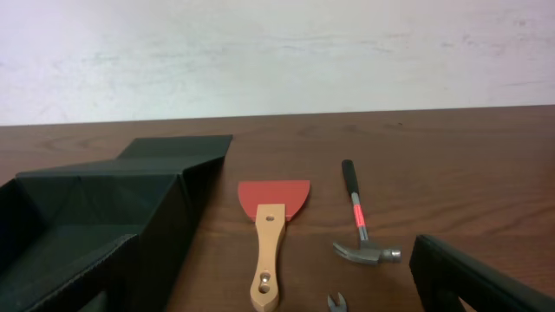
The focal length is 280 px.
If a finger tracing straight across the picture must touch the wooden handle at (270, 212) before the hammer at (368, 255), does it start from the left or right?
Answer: left
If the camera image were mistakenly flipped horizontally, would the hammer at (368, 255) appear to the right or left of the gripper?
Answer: left
